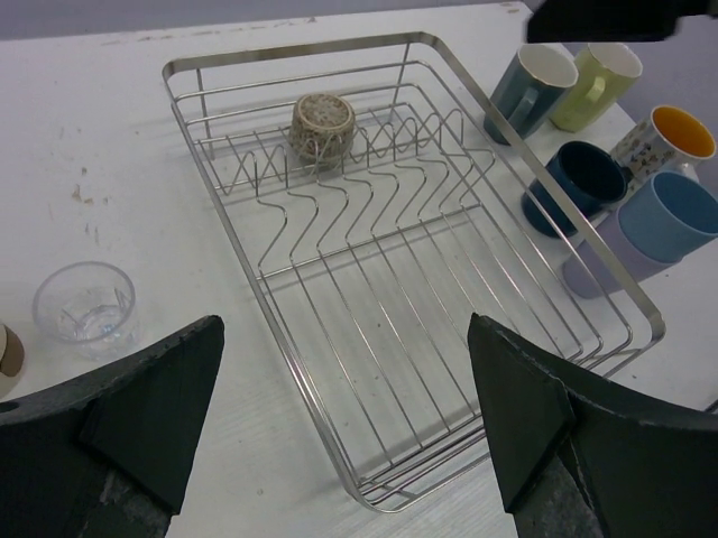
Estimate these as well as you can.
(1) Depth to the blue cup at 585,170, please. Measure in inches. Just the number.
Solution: 21.3
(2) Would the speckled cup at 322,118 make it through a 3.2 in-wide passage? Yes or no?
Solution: Yes
